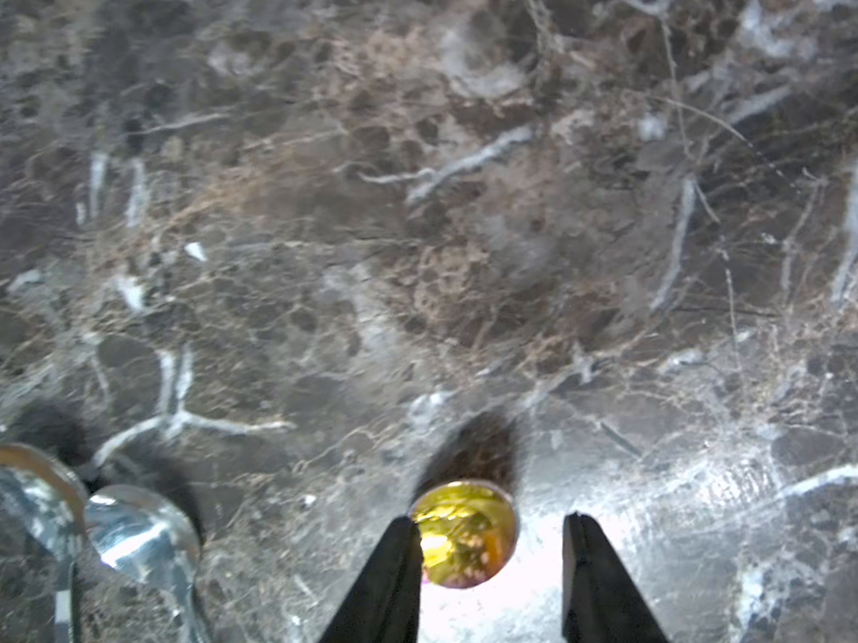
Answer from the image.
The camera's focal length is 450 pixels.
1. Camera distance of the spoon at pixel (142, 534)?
16.9 cm.
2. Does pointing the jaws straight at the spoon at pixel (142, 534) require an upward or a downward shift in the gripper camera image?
Down.
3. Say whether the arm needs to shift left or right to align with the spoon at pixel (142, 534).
Left.
